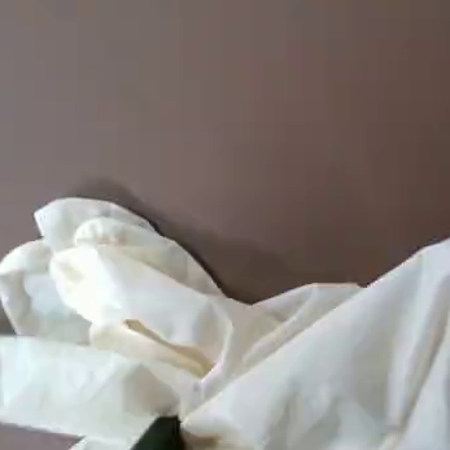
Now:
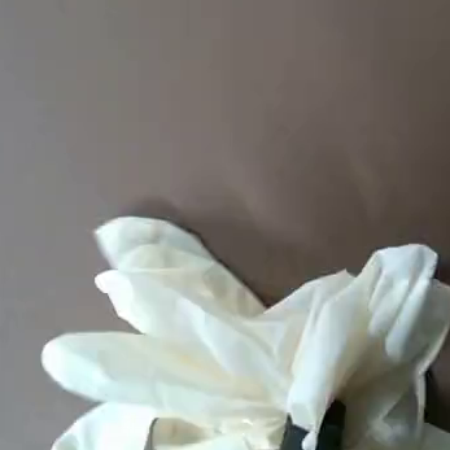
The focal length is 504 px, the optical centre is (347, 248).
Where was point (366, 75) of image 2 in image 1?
[428, 89]
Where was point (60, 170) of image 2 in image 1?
[92, 166]
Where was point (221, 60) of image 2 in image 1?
[275, 61]
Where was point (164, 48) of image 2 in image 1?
[215, 45]
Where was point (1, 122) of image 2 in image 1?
[34, 110]
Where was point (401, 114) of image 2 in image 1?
out of view
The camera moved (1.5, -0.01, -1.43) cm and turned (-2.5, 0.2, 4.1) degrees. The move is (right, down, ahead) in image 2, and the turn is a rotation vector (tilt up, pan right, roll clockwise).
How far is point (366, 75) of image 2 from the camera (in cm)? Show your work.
Same point in image 1: (428, 89)
Lens distortion: small
Without the rotation = (428, 89) rotated by (2.5, -0.2, -4.1) degrees = (415, 59)
Disparity in x = 415 - 366 = 49 px
Pixels from centre = 415 - 347 = 68 px
Depth = (focal length × move right - pixels from centre × move ahead) / disparity = (504 × 1.5 - 68 × (-1.43)) / 49 = (756 - (-97.24)) / 49 = 853.24 / 49 = 17.4 cm
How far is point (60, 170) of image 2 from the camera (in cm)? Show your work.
Same point in image 1: (92, 166)
Lens distortion: small
Without the rotation = (92, 166) rotated by (2.5, -0.2, -4.1) degrees = (82, 162)
Disparity in x = 82 - 60 = 22 px
Pixels from centre = 82 - 347 = -265 px
Depth = (focal length × move right - pixels from centre × move ahead) / disparity = (504 × 1.5 - (-265) × (-1.43)) / 22 = (756 - 378.95) / 22 = 377.05 / 22 = 17.1 cm
